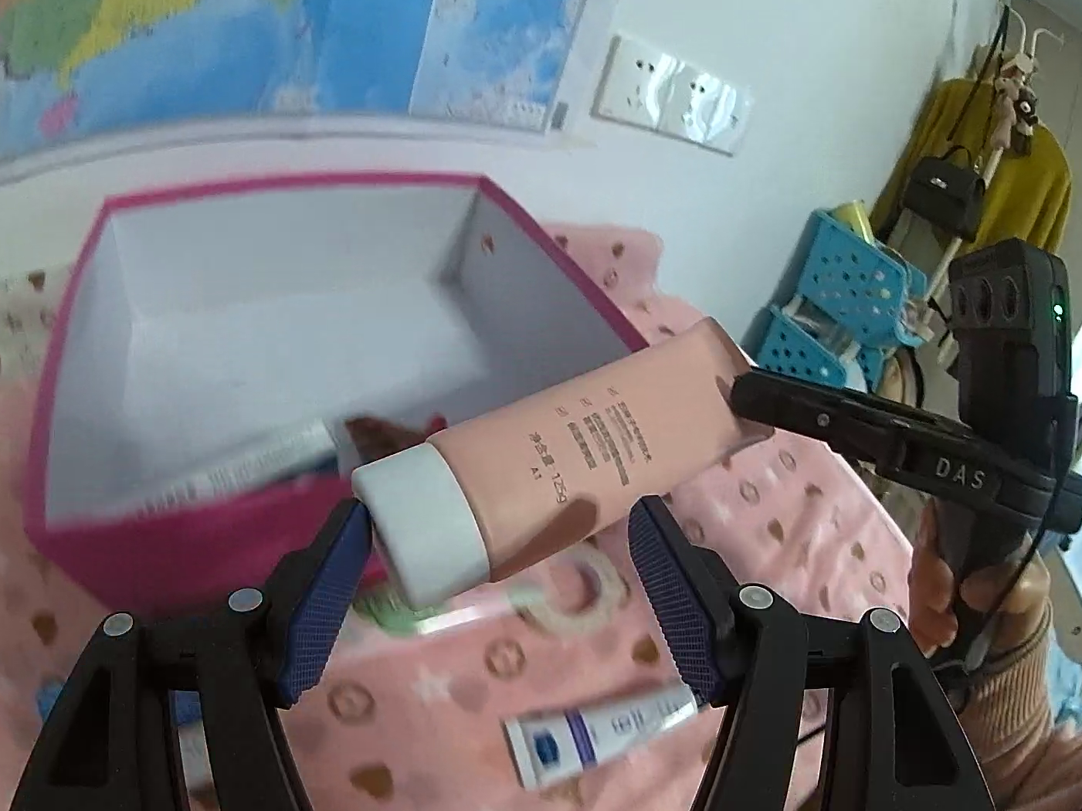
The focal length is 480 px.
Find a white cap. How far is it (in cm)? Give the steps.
Position in the image: (429, 532)
Edges: (381, 543), (469, 504)
Apparent size = sqrt((469 - 381)**2 + (543 - 504)**2) = 96 px
Actual size ~ 2.4 cm
Distance = focal length * actual size / apparent size = 480 * 2.4 / 96 = 12.0 cm
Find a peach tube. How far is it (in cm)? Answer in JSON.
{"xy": [506, 486], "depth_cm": 12.9}
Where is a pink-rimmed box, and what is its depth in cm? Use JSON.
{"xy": [222, 316], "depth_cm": 31.8}
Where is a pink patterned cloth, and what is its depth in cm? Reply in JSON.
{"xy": [403, 755], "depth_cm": 16.2}
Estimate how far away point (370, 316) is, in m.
0.362
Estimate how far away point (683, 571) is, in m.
0.085
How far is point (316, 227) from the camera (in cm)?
32.0
